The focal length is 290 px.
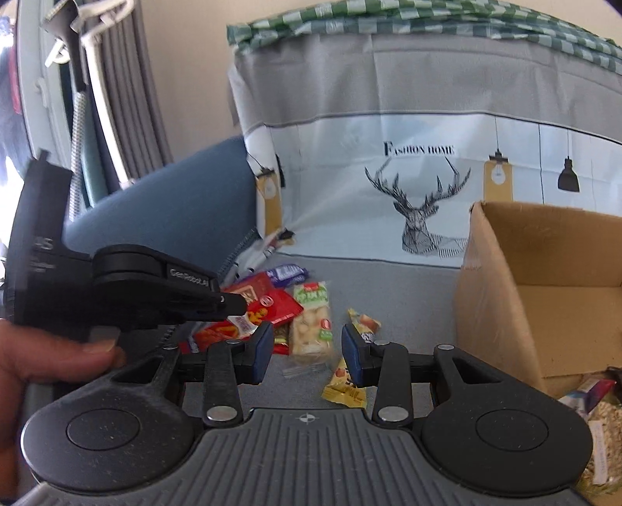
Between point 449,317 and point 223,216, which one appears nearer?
point 449,317

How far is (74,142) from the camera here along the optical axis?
452mm

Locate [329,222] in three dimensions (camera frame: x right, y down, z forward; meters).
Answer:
(0.037, -0.070, 0.512)

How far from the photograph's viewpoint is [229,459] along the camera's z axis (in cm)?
4.3

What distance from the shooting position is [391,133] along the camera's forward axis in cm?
47.1

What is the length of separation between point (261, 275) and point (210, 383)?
302 millimetres

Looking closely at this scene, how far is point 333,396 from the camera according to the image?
227 mm

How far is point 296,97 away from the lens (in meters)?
0.494

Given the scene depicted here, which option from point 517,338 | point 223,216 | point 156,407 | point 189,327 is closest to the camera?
point 156,407

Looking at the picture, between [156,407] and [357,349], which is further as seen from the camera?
[357,349]

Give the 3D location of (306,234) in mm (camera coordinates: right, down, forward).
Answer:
(-2, -48, 513)

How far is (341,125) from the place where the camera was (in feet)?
1.599

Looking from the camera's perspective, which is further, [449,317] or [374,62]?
[374,62]

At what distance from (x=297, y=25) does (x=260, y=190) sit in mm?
338

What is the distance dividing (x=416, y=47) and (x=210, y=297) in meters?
0.538

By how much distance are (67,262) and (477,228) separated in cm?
30.2

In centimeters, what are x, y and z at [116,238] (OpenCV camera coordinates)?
(-19.2, -2.3, 24.5)

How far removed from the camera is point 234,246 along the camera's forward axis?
425 mm

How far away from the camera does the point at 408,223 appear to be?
477mm

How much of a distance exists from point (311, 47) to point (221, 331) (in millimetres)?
523

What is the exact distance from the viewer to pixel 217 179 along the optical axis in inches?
15.75

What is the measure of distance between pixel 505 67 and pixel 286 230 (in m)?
0.536

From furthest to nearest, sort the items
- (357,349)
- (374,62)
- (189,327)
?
(374,62) > (189,327) > (357,349)
